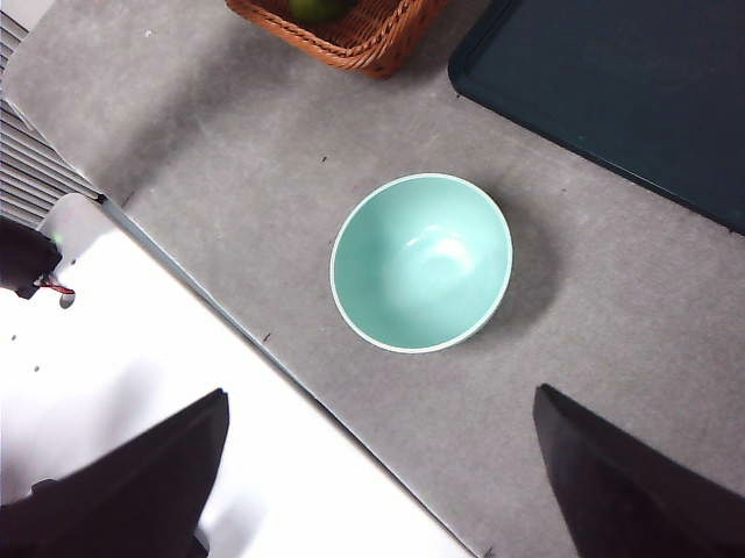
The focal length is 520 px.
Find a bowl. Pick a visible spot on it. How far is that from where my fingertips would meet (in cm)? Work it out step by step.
Where the fingertips would meet: at (385, 403), depth ≈ 12.3 cm
Bowl: at (423, 250), depth ≈ 39.1 cm
Ahead = object depth − fingertip depth = 39.1 − 12.3 = 26.8 cm
Right of the fingertips ≈ 3.0 cm
Down from the fingertips ≈ -5.0 cm
Straight-line distance = √(ahead² + right² + down²) = √(26.8² + 3.0² + (-5.0)²) = 27.4 cm
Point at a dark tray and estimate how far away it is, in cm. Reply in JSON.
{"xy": [632, 84], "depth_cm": 37.3}
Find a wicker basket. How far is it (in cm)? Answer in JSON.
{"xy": [370, 41], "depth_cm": 39.1}
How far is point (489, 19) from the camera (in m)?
0.429
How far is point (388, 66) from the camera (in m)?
0.431
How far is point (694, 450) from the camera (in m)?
0.301
